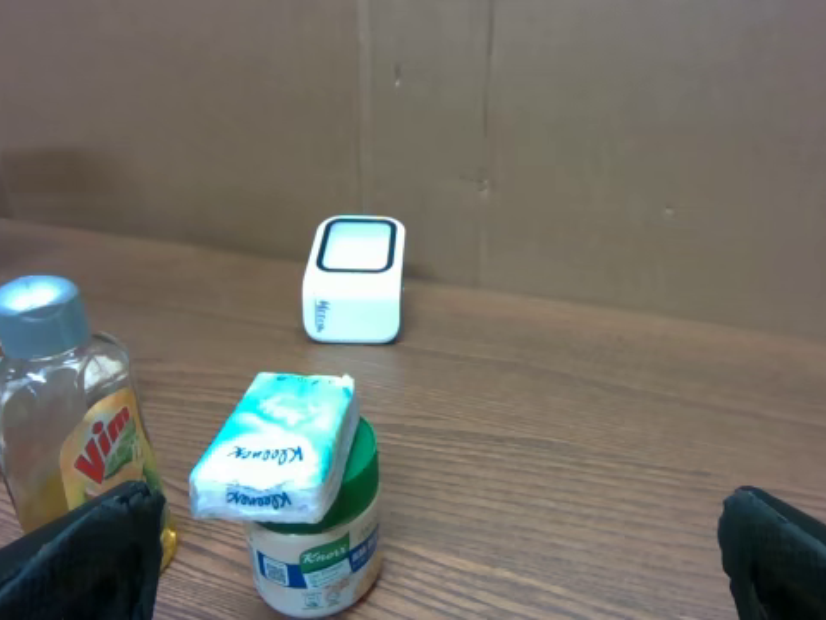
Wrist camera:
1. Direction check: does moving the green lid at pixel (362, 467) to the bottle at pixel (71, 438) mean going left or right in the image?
left
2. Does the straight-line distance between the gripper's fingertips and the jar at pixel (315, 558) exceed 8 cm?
yes
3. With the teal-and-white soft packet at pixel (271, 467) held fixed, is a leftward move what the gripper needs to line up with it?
yes
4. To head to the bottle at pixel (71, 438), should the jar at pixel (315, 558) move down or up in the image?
up
